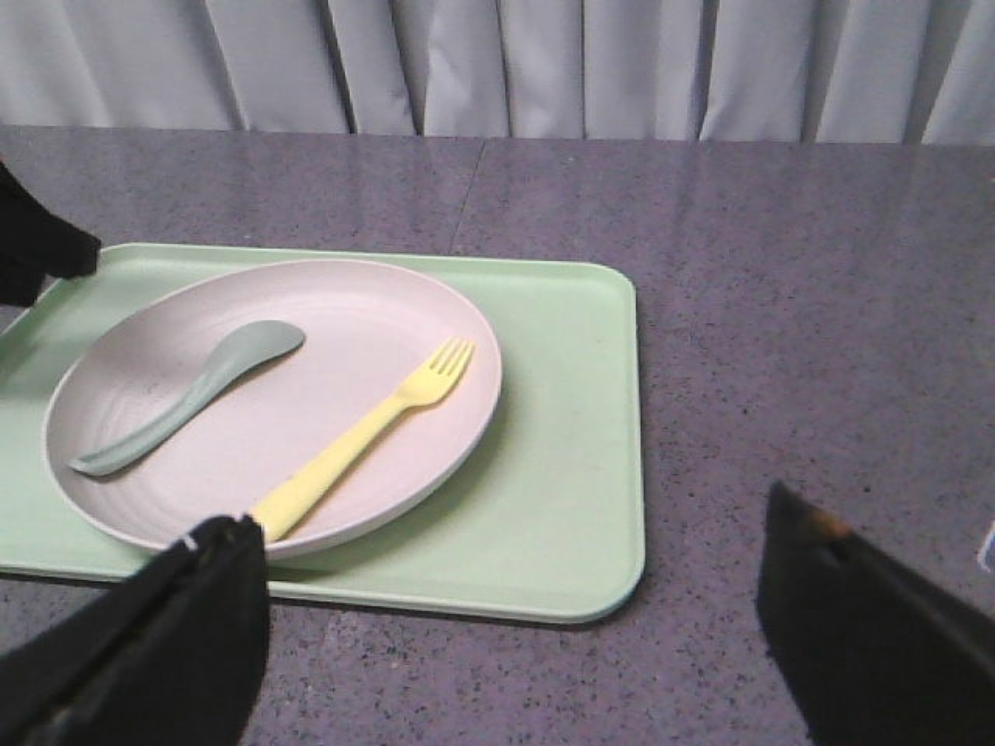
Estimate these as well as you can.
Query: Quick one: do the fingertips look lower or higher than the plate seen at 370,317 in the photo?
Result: lower
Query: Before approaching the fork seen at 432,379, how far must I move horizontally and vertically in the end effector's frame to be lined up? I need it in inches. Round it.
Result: left by 2 inches; down by 4 inches
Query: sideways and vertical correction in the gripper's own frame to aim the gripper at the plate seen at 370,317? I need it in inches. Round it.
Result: left by 3 inches; down by 3 inches
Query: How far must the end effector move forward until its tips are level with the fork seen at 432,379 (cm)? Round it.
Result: 29 centimeters
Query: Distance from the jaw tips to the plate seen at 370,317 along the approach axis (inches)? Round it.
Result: 14 inches
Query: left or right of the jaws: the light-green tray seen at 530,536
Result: right
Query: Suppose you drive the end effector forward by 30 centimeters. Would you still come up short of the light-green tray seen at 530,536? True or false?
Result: false
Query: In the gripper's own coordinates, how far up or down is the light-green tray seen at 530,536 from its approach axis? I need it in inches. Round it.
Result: down by 5 inches
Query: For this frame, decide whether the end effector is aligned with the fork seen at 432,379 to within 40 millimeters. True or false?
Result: false
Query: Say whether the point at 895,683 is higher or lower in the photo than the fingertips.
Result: lower
